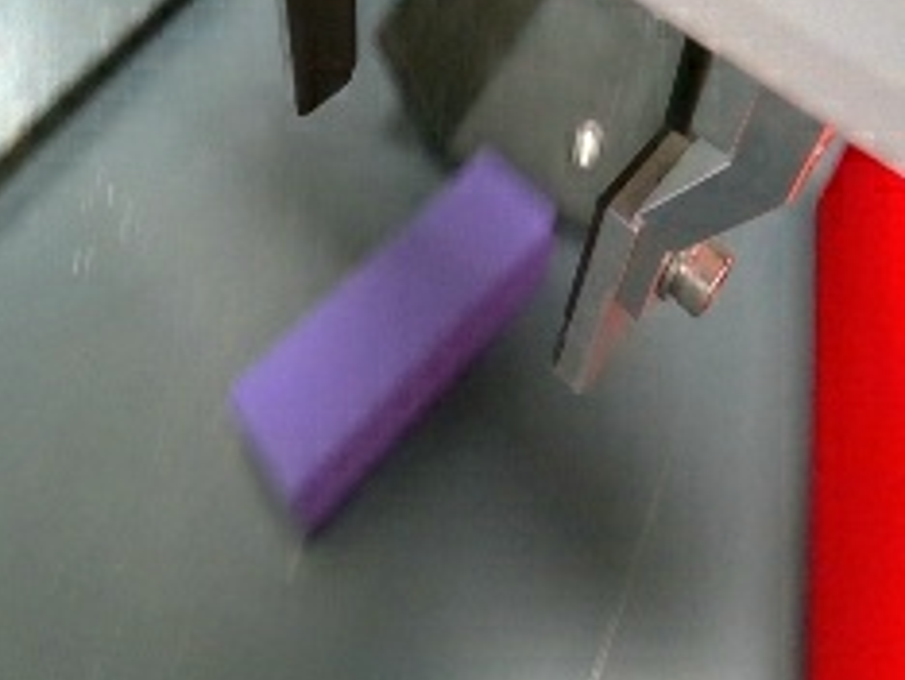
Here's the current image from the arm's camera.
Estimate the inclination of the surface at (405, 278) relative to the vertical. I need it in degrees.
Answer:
90 deg.
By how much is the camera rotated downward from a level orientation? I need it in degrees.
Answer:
55 deg.
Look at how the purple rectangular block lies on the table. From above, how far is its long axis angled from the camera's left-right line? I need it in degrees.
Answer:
44 deg.
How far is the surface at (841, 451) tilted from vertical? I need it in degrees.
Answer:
1 deg.
